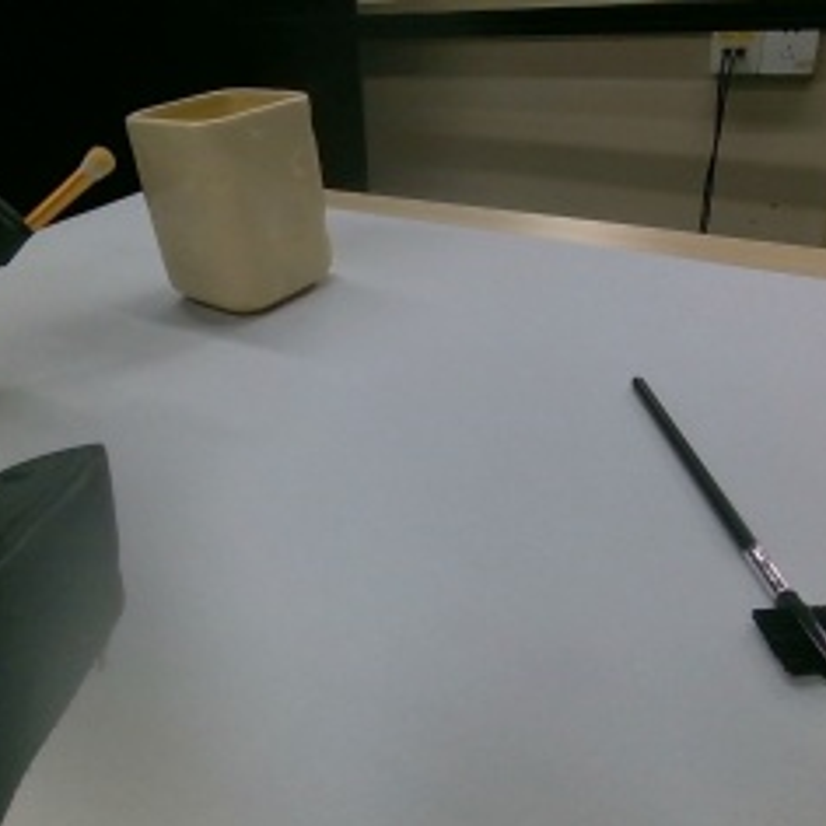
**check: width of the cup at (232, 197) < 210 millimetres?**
Yep

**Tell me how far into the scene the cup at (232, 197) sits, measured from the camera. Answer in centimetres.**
40.2 centimetres

